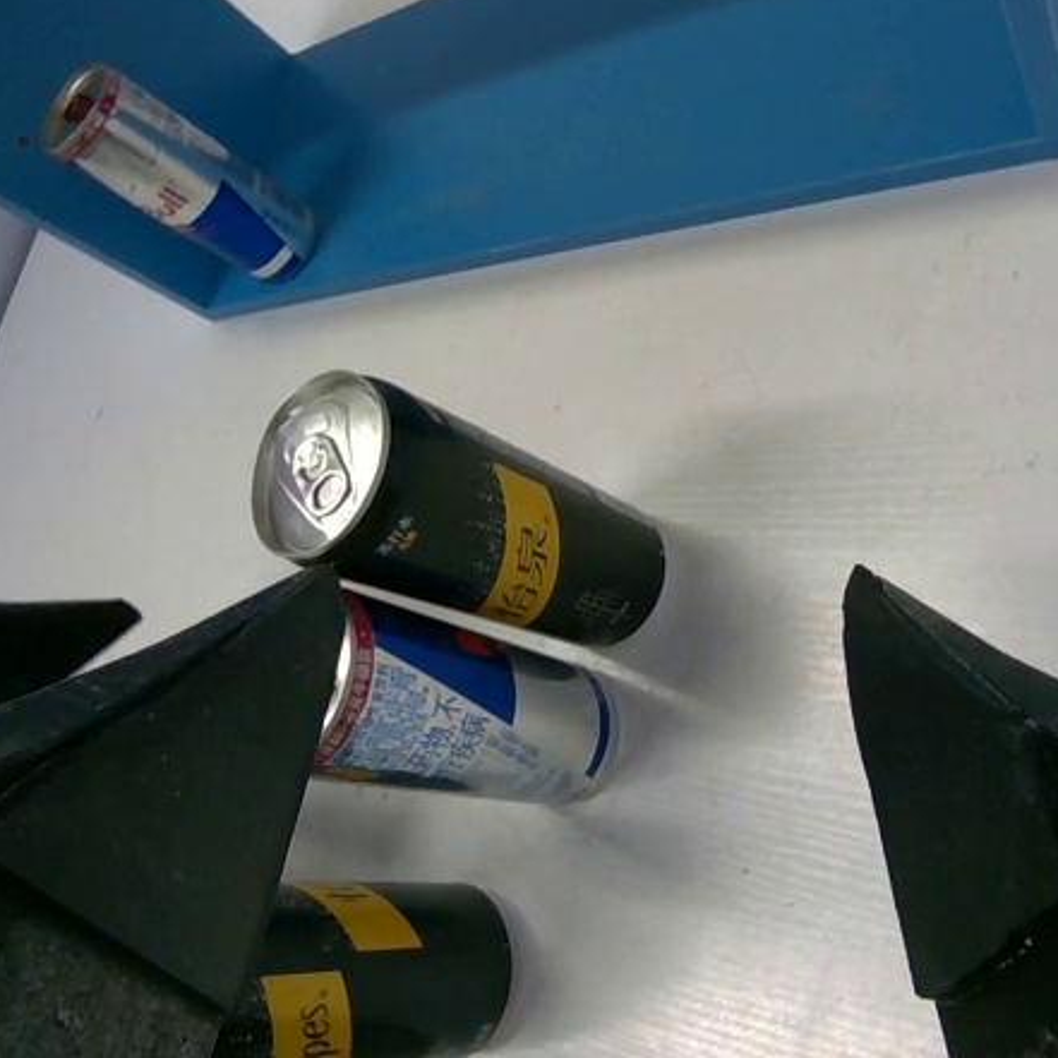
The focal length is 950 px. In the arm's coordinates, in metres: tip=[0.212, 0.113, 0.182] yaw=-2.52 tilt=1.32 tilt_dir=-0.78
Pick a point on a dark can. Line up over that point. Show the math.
Dark can: pixel (375, 483)
Spot straight below the gripper: (928, 731)
Gap right in the image ≈ -0.092 m
Gap up in the image ≈ 0.051 m
Image right, in the arm's axes = (cos(yaw), sin(yaw)) = (cos(-2.52), sin(-2.52)) = (-0.813, -0.582)
Image up, in the arm's axes = (-sin(yaw), cos(yaw)) = (0.582, -0.813)
Move = gap right × image right + gap up × image up = -0.092 × (-0.813, -0.582) + 0.051 × (0.582, -0.813) = (0.104, 0.012) m
Target = tip + move = (0.212, 0.113) + (0.104, 0.012) = (0.316, 0.125) m
Distance to move = √(0.104² + 0.012²) = 0.105 m
Lined up before moving (within 0.02 m)? 0.105 ≥ 0.02, so no
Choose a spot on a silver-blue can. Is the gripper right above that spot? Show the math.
Silver-blue can: pixel (440, 708)
Spot straight below the gripper: (928, 731)
Gap right in the image ≈ -0.109 m
Gap up in the image ≈ 0.002 m
Image right, in the arm's axes = (cos(yaw), sin(yaw)) = (cos(-2.52), sin(-2.52)) = (-0.813, -0.582)
Image up, in the arm's axes = (-sin(yaw), cos(yaw)) = (0.582, -0.813)
Move = gap right × image right + gap up × image up = -0.109 × (-0.813, -0.582) + 0.002 × (0.582, -0.813) = (0.090, 0.062) m
Target = tip + move = (0.212, 0.113) + (0.090, 0.062) = (0.302, 0.175) m
Distance to move = √(0.090² + 0.062²) = 0.109 m
Lined up (within 0.02 m)? 0.109 ≥ 0.02, so no
